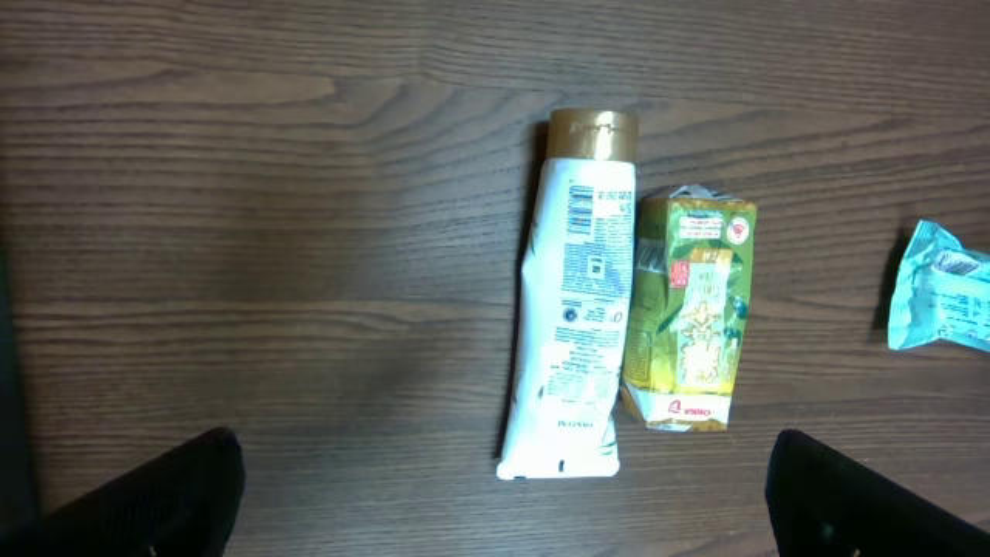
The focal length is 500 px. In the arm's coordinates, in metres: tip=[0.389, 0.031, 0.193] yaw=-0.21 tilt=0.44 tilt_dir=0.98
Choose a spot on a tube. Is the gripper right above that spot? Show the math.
Tube: at (559, 446)
Where the gripper would land: (435, 320)
Offset right in the picture ≈ 0.069 m
Offset up in the picture ≈ -0.071 m
Picture right, in the arm's axes = (cos(yaw), sin(yaw)) = (cos(-0.21), sin(-0.21)) = (0.978, -0.208)
Picture up, in the arm's axes = (-sin(yaw), cos(yaw)) = (0.208, 0.978)
Move = offset right · picture right + offset up · picture up = 0.069 · (0.978, -0.208) + (-0.071) · (0.208, 0.978) = (0.053, -0.084) m
Target = tip + move = (0.389, 0.031) + (0.053, -0.084) = (0.442, -0.053) m
Length of the move = √(0.053² + (-0.084)²) = 0.099 m
Lined up (within 0.02 m)? 0.099 ≥ 0.02, so no
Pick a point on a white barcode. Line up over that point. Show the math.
White barcode: at (582, 192)
Where the gripper would land: (435, 320)
Offset right in the picture ≈ 0.072 m
Offset up in the picture ≈ 0.071 m
Picture right, in the arm's axes = (cos(yaw), sin(yaw)) = (cos(-0.21), sin(-0.21)) = (0.978, -0.208)
Picture up, in the arm's axes = (-sin(yaw), cos(yaw)) = (0.208, 0.978)
Move = offset right · picture right + offset up · picture up = 0.072 · (0.978, -0.208) + 0.071 · (0.208, 0.978) = (0.085, 0.054) m
Target = tip + move = (0.389, 0.031) + (0.085, 0.054) = (0.474, 0.085) m
Length of the move = √(0.085² + 0.054²) = 0.101 m
Lined up before moving (within 0.02 m)? 0.101 ≥ 0.02, so no
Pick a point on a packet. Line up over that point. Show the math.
Packet: at (939, 307)
Where the gripper would land: (435, 320)
Offset right in the picture ≈ 0.331 m
Offset up in the picture ≈ 0.007 m
Picture right, in the arm's axes = (cos(yaw), sin(yaw)) = (cos(-0.21), sin(-0.21)) = (0.978, -0.208)
Picture up, in the arm's axes = (-sin(yaw), cos(yaw)) = (0.208, 0.978)
Move = offset right · picture right + offset up · picture up = 0.331 · (0.978, -0.208) + 0.007 · (0.208, 0.978) = (0.325, -0.062) m
Target = tip + move = (0.389, 0.031) + (0.325, -0.062) = (0.714, -0.031) m
Length of the move = √(0.325² + (-0.062)²) = 0.331 m
Lined up before moving (within 0.02 m)? 0.331 ≥ 0.02, so no
